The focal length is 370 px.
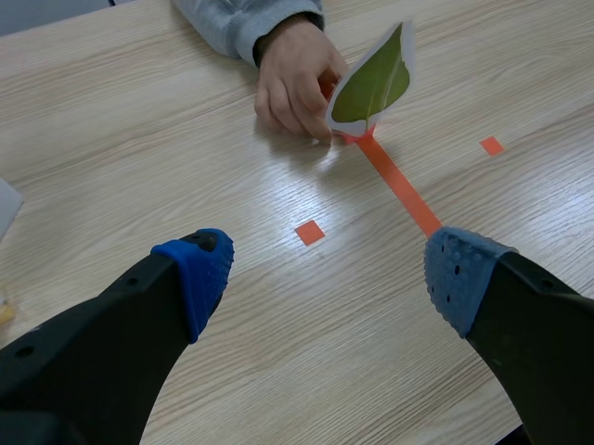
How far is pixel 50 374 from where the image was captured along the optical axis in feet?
0.202

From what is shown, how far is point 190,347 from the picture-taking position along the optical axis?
11.04 inches

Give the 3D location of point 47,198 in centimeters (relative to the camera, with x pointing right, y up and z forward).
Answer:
(-23.3, 2.9, 33.4)

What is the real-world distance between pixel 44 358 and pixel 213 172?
0.992ft

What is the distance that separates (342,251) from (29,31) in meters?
0.455

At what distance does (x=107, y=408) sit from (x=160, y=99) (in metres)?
0.378

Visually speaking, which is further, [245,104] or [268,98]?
[245,104]

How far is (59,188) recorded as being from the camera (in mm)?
339

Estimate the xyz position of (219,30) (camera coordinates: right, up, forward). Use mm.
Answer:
(-85, 212, 384)

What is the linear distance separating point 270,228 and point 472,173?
209mm

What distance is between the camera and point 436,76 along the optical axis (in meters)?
0.421

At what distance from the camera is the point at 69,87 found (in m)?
0.394

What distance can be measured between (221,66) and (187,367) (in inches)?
12.77

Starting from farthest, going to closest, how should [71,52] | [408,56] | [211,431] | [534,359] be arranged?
[71,52]
[408,56]
[211,431]
[534,359]

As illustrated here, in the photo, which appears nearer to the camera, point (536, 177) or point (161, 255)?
point (161, 255)

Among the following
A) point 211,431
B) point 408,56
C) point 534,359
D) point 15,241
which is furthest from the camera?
point 15,241

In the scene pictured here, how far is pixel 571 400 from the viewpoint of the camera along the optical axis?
0.250 feet

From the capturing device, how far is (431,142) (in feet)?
1.238

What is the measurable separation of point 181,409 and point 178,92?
1.033 ft

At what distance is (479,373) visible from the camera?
0.279 m

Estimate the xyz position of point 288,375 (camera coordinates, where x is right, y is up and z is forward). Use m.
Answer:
(-0.009, -0.110, 0.275)

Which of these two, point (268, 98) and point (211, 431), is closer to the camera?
point (211, 431)

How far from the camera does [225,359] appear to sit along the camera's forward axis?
0.279m
